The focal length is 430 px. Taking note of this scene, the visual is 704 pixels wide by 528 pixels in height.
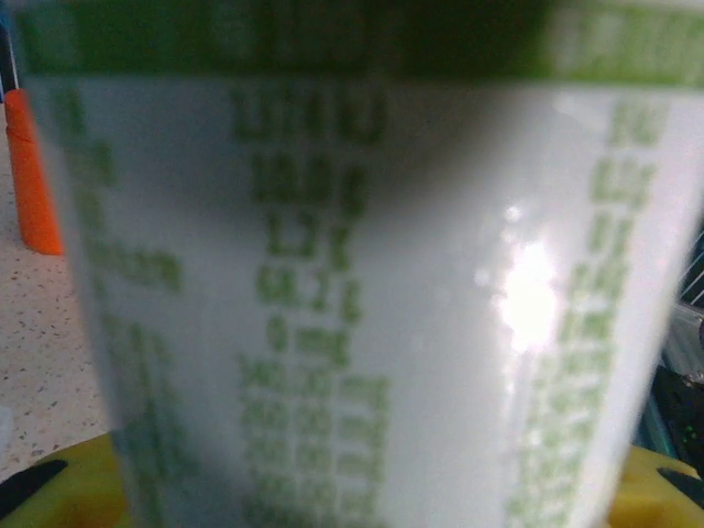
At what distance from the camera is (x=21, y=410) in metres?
0.226

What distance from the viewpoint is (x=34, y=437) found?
0.714ft

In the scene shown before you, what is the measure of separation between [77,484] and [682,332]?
2.190 feet

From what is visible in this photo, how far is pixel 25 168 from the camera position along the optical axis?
28.1 cm

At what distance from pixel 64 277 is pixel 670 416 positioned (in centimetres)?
51.7

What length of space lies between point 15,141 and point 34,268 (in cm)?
8.9

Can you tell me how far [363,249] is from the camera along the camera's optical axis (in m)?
0.045

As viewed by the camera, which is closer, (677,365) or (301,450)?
(301,450)

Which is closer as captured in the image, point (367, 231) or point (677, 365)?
point (367, 231)

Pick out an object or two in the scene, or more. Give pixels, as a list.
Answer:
- white bottle (352, 308)

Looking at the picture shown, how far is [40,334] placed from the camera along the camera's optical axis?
265mm

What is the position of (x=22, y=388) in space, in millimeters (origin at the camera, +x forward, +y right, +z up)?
(235, -183, -70)

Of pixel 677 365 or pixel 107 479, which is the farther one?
pixel 677 365

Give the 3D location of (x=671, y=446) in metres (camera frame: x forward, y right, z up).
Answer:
(0.359, 0.270, -0.155)

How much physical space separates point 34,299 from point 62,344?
0.153 feet

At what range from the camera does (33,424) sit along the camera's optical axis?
0.223 metres

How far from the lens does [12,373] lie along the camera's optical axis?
240 mm

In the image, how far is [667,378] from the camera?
42.1 centimetres
